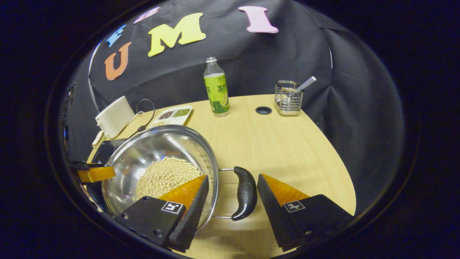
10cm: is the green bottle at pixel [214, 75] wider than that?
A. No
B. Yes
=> A
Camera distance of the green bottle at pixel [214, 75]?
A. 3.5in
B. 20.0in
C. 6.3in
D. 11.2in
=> D
